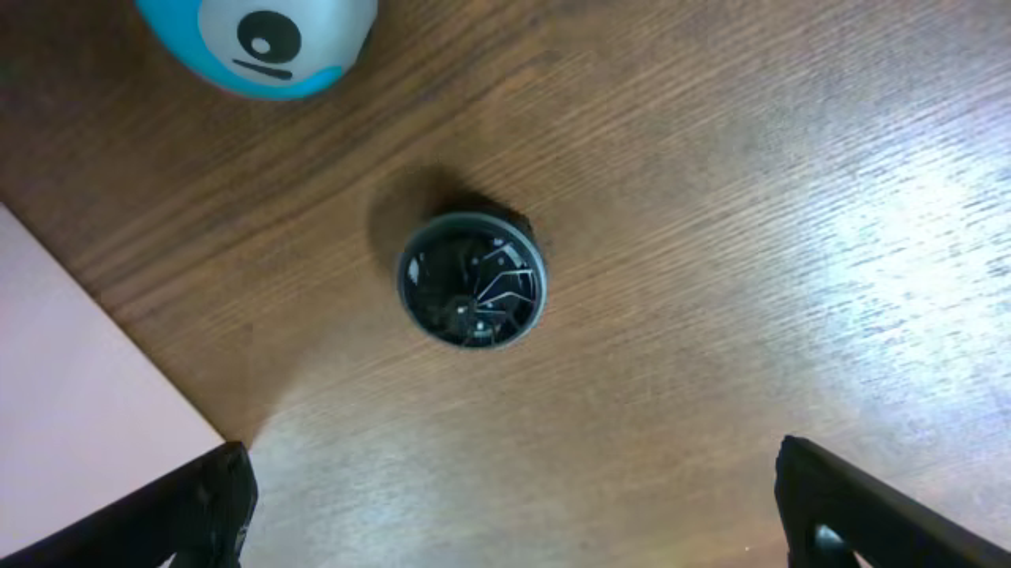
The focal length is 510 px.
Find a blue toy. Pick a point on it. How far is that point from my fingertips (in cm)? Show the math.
Where the fingertips would meet: pixel (499, 470), depth ≈ 9.5 cm
Blue toy: pixel (272, 48), depth ≈ 12.1 cm
Forward = object depth - fingertip depth = 12.1 - 9.5 = 2.6 cm
Right of the fingertips ≈ -5.4 cm
Down from the fingertips ≈ -9.1 cm
Distance = √(forward² + right² + down²) = √(2.6² + (-5.4)² + (-9.1)²) = 10.9 cm
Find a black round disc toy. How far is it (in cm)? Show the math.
Pixel: (471, 275)
Edges: (398, 280), (545, 280)
Span in the image = 545 - 398 = 147 px
Real span ≈ 5.1 cm
Depth = focal length × real span / span in the image = 510 × 5.1 / 147 = 17.7 cm
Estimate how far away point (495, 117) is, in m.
0.17
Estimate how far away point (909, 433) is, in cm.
20.9
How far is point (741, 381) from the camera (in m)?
0.21
